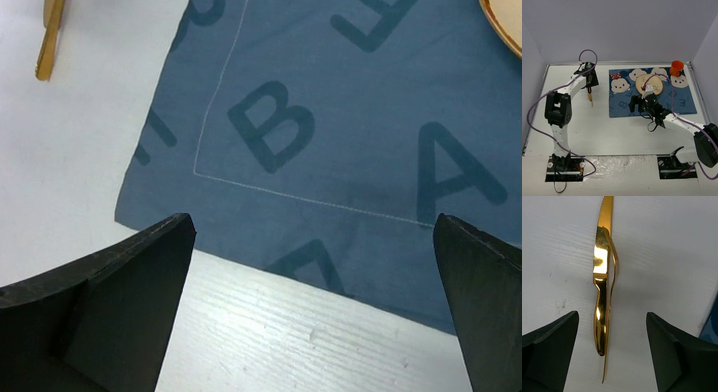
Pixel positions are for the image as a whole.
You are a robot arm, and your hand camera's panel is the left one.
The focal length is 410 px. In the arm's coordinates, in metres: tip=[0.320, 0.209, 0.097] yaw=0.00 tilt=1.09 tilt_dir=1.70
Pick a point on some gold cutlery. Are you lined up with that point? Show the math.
Gold cutlery: at (52, 3)
Where the gripper would land if lowered vertically: (353, 234)
Error right in the image: about -0.246 m
Error up in the image: about 0.195 m
Image right, in the arm's axes = (cos(yaw), sin(yaw)) = (cos(0.00), sin(0.00)) = (1.000, 0.000)
Image up, in the arm's axes = (-sin(yaw), cos(yaw)) = (0.000, 1.000)
Move = error right * image right + error up * image up = -0.246 * (1.000, 0.000) + 0.195 * (0.000, 1.000) = (-0.246, 0.195) m
New position = tip + move = (0.320, 0.209) + (-0.246, 0.195) = (0.074, 0.404) m
Length of the move = sqrt((-0.246)^2 + 0.195^2) = 0.314 m
Lined up (within 0.02 m)? 0.314 >= 0.02, so no
